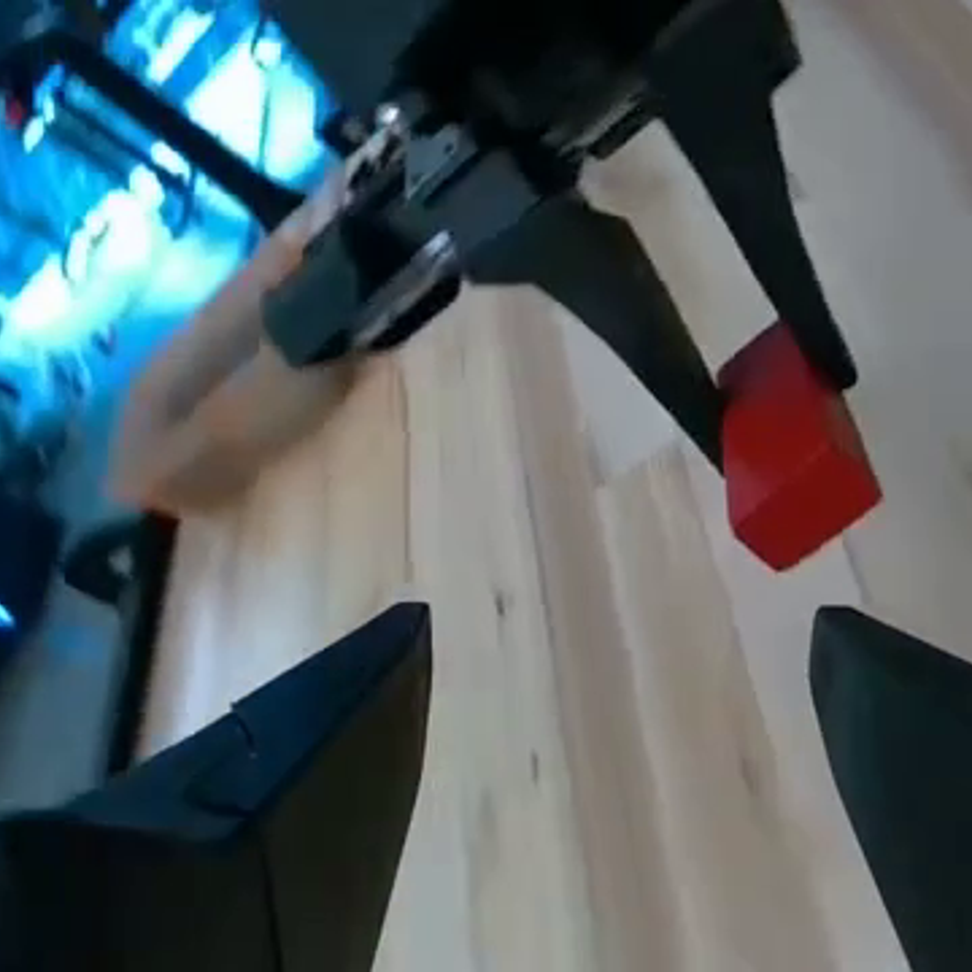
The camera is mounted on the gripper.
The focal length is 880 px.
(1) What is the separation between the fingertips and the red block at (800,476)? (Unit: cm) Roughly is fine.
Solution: 6 centimetres.
